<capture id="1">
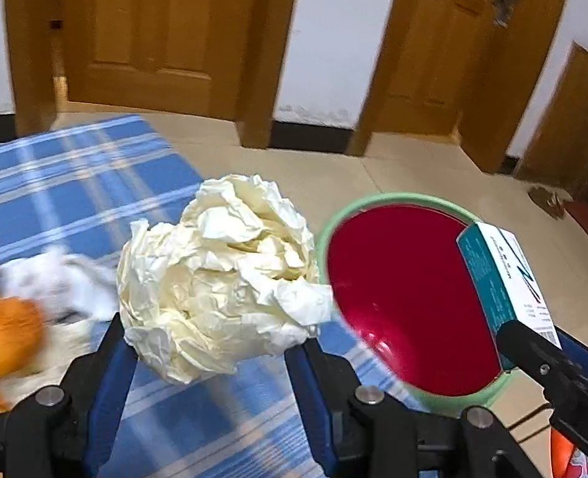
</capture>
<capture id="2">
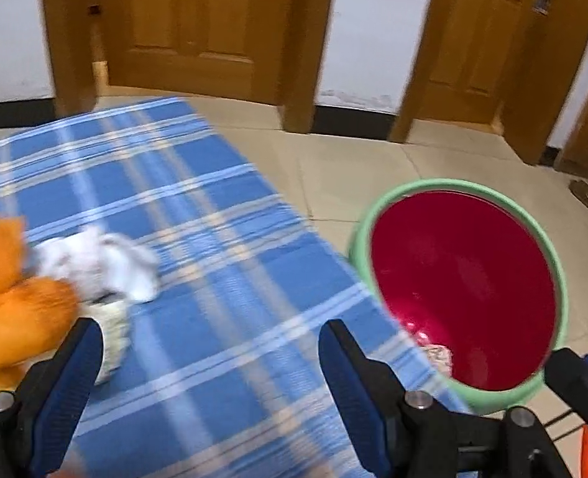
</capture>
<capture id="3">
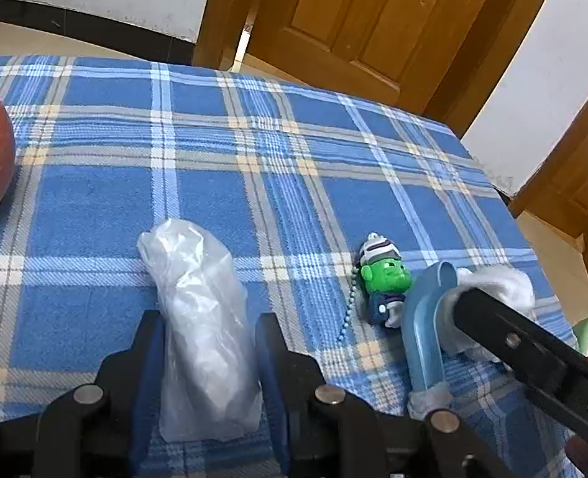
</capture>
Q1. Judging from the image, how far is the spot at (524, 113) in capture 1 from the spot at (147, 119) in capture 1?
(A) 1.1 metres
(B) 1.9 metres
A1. B

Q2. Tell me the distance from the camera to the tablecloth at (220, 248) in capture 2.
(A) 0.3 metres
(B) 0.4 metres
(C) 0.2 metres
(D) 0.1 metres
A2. A

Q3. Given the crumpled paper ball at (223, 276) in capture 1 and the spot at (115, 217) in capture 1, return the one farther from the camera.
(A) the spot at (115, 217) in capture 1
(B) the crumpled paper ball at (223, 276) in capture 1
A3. A

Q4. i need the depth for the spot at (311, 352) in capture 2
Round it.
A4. 0.2 metres

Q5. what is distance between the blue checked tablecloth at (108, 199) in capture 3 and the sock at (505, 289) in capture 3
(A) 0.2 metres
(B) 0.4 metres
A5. A

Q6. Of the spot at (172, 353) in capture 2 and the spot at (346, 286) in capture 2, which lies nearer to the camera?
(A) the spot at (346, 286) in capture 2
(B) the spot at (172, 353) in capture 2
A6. B

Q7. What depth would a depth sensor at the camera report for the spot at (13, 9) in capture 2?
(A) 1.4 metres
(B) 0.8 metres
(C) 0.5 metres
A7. B

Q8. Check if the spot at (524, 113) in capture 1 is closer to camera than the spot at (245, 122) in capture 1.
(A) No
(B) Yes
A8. A

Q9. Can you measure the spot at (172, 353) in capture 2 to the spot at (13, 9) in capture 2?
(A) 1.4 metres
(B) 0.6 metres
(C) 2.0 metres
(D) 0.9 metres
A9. A

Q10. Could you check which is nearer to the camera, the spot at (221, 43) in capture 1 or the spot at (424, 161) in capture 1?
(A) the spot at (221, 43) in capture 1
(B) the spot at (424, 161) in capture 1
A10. A

